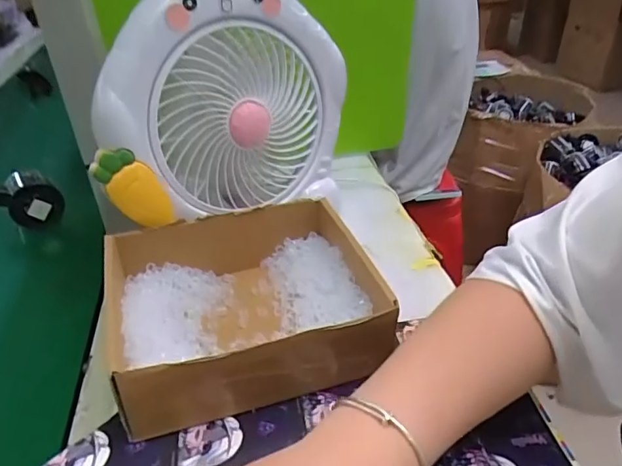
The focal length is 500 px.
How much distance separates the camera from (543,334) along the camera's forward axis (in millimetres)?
325

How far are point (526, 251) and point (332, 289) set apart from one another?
166 millimetres

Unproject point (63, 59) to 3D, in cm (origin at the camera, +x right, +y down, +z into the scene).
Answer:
(-21.4, -14.9, 43.3)

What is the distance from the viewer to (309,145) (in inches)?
21.19

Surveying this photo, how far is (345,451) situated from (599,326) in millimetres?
180

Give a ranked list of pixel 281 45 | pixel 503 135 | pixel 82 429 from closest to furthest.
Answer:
pixel 82 429 < pixel 281 45 < pixel 503 135

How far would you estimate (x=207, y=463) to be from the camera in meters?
0.345

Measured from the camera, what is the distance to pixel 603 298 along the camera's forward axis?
300mm

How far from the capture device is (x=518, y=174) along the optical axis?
4.693 ft

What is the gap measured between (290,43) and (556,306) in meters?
0.353

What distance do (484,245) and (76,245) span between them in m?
1.231

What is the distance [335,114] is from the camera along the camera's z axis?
0.552 meters

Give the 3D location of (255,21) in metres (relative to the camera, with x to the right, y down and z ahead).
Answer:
(-0.052, -0.196, 0.464)

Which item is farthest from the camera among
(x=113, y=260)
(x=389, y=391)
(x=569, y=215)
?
(x=113, y=260)

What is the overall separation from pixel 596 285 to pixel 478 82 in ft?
4.630

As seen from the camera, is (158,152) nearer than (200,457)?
No

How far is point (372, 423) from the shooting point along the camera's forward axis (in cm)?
25.3

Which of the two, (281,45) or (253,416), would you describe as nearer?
(253,416)

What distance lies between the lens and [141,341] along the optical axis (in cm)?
38.7

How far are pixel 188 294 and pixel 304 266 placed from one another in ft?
0.363

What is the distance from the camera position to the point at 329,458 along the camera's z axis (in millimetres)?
242

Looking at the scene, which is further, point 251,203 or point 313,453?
point 251,203

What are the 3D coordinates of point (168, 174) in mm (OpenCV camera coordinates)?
(-131, -54, 463)
